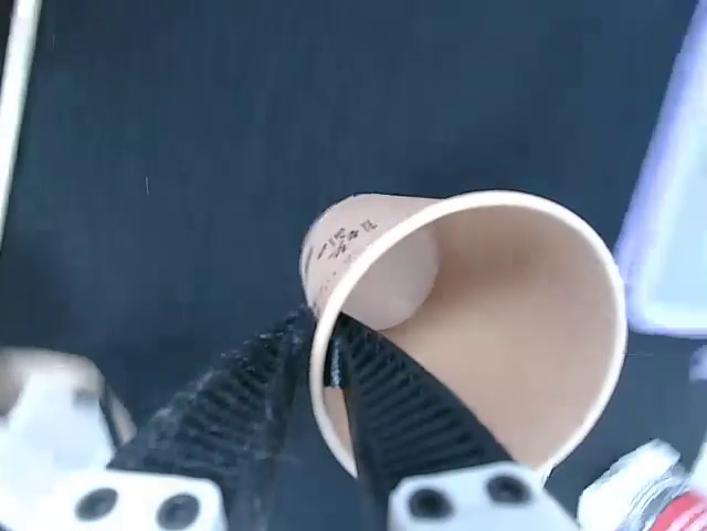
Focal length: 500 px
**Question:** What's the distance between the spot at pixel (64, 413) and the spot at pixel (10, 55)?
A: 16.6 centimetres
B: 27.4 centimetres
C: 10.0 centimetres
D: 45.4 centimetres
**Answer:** A

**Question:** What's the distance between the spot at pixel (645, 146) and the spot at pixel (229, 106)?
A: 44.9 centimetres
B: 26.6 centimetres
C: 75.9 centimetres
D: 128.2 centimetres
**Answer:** B

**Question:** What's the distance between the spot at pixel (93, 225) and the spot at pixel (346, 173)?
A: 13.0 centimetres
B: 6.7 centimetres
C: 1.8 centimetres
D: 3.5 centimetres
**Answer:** A

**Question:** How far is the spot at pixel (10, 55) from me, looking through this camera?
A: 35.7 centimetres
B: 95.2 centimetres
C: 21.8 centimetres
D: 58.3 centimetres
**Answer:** C

